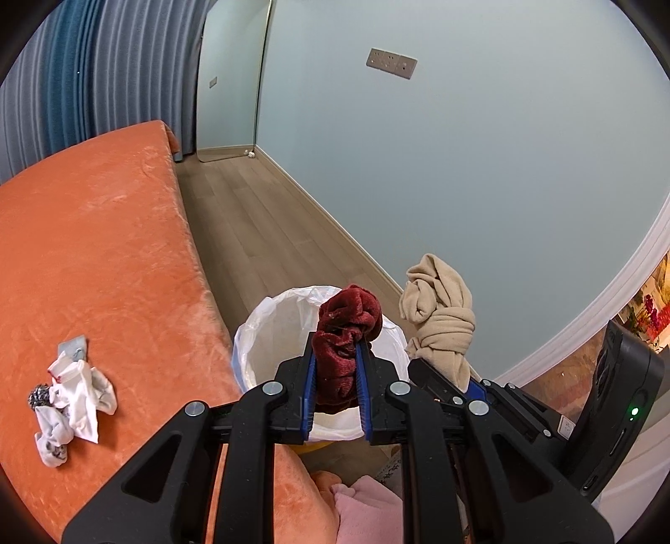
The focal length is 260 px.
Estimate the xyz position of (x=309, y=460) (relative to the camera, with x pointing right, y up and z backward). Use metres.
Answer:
(-0.081, -0.575, -0.632)

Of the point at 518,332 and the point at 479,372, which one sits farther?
the point at 479,372

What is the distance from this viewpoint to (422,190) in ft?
2.960

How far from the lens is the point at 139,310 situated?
13.34 inches

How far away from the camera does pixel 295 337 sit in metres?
0.493

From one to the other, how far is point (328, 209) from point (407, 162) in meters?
0.576

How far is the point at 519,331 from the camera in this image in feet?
2.395

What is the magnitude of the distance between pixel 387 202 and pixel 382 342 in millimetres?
767

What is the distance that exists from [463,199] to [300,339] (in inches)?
27.28

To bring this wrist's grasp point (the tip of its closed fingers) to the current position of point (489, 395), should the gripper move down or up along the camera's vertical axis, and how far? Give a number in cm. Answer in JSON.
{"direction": "down", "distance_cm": 5.0}

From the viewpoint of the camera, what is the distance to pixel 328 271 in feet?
3.954

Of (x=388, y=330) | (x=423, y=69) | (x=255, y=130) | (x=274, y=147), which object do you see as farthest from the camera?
(x=255, y=130)

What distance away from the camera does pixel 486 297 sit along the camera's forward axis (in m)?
0.818

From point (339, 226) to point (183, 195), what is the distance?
3.215 feet

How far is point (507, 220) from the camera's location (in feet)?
2.219

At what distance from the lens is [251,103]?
163.6 cm

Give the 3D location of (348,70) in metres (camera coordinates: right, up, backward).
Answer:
(0.056, 0.940, -0.937)

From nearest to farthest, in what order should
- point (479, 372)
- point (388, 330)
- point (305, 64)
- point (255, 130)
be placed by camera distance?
point (388, 330) → point (479, 372) → point (305, 64) → point (255, 130)

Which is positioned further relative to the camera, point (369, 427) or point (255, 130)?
point (255, 130)

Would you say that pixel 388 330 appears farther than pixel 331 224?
No

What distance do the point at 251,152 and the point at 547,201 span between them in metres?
1.995

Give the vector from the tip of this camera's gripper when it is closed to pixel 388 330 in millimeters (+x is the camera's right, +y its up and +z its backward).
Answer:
(87, -63, -287)

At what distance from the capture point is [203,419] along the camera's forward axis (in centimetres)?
6.1

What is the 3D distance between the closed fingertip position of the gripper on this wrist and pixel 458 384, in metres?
0.093

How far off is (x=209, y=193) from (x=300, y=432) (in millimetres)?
1637

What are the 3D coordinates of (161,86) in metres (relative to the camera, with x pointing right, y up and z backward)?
(-1.176, 1.248, -1.083)

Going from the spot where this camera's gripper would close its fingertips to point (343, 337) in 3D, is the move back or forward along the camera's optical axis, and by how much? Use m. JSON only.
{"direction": "back", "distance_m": 0.019}
